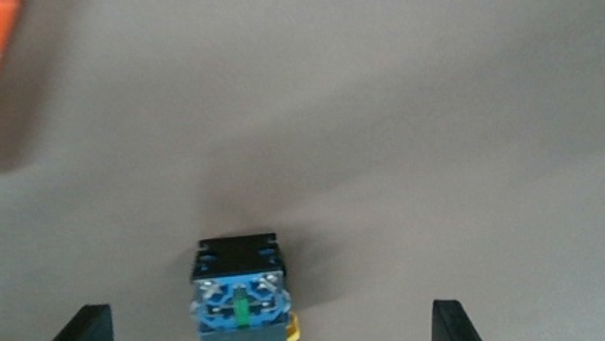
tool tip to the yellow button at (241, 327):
0.048 meters
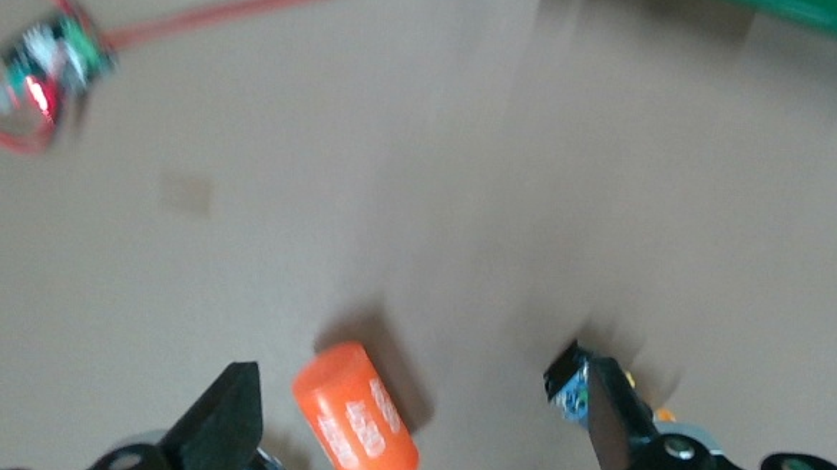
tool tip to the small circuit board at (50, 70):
0.270 meters
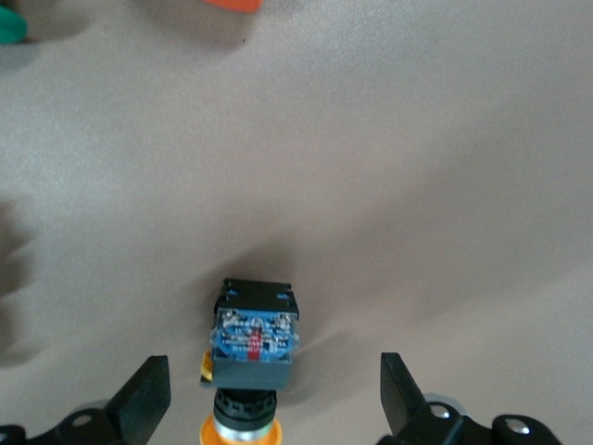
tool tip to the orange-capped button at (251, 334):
0.024 meters
